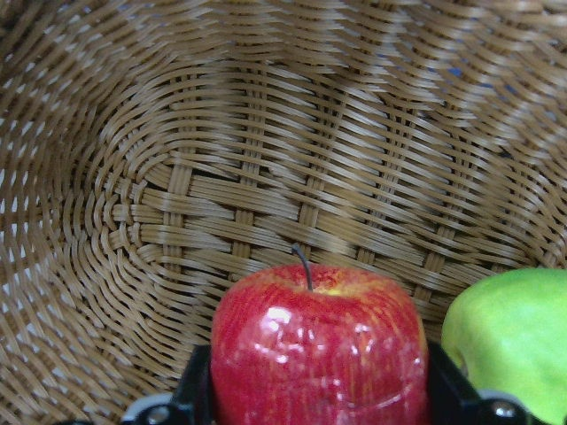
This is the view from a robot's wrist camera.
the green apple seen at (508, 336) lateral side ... right
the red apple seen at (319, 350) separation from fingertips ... 5 cm
